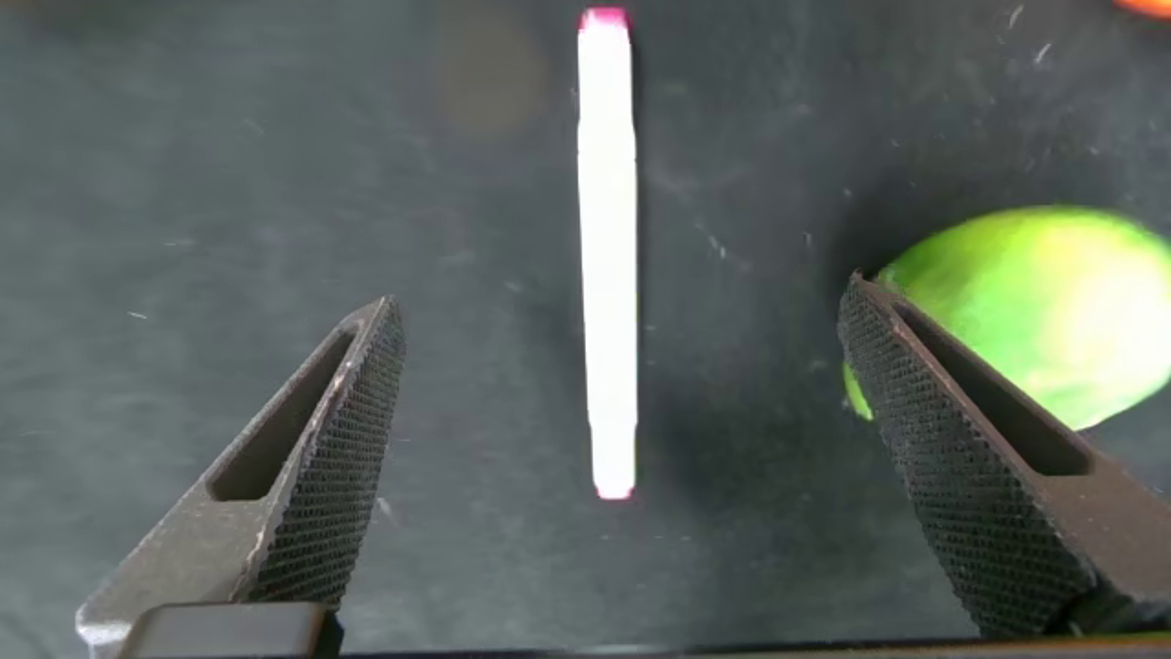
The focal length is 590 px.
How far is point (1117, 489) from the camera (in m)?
0.069
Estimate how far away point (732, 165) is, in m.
0.174
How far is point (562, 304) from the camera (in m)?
0.194
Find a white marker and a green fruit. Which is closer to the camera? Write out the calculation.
White marker: pixel (608, 174), depth ≈ 17.2 cm
Green fruit: pixel (1038, 280), depth ≈ 13.2 cm
Comparison: 13.2 < 17.2
Answer: green fruit
